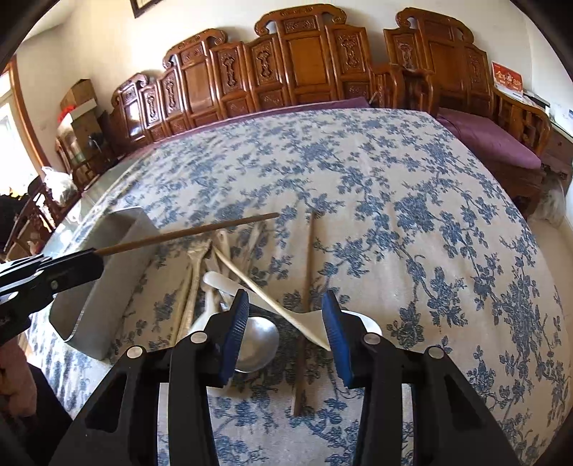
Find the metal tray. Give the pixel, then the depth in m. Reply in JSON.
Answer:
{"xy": [118, 258], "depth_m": 0.202}

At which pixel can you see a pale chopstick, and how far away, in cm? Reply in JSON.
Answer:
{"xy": [274, 304], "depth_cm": 16.8}

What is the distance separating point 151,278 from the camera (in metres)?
0.235

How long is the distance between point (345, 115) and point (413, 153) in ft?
0.833

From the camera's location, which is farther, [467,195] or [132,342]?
[467,195]

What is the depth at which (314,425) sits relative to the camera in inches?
4.36

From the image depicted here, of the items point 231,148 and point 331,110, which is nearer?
point 231,148

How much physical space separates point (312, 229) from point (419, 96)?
2.610ft

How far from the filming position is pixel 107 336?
0.172 meters

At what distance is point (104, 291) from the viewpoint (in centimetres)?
17.8

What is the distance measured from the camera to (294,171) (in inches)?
12.79

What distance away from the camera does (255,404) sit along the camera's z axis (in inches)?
5.05

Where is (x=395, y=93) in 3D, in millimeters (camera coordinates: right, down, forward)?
(348, -467, 515)

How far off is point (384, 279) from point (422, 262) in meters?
0.044

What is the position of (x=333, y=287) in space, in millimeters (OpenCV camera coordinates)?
(41, 39, 184)

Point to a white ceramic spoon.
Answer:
(365,323)

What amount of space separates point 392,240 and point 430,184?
131 mm

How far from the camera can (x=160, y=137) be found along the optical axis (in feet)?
4.435

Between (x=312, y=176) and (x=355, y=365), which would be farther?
(x=312, y=176)

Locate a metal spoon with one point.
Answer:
[258,344]

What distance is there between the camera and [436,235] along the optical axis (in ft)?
0.635
